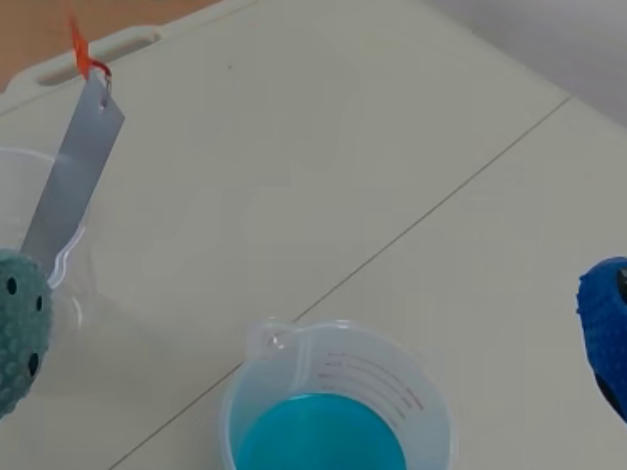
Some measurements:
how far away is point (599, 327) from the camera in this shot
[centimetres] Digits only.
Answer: 10.1
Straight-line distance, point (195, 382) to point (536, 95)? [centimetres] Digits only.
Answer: 35.7
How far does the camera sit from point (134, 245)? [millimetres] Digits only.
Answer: 404
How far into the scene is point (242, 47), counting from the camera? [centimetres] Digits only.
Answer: 53.1
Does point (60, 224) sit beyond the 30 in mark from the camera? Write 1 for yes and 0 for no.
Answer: 0
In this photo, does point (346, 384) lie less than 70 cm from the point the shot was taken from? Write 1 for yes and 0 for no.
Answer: 1
